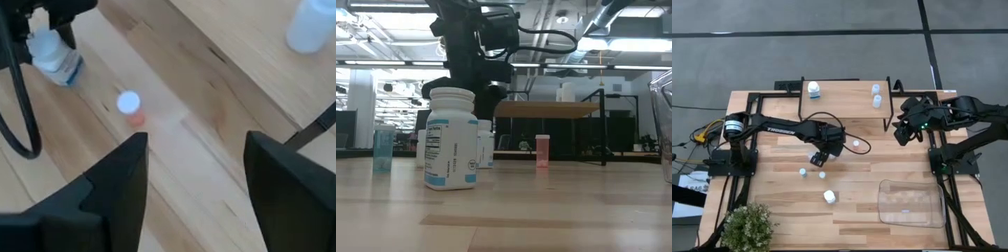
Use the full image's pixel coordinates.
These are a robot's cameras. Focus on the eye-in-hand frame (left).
Report fingertip-to-orange-capped bottle at (x=131, y=104) range.

28cm

Report fingertip-to-white bottle at (x=51, y=59) range.

31cm

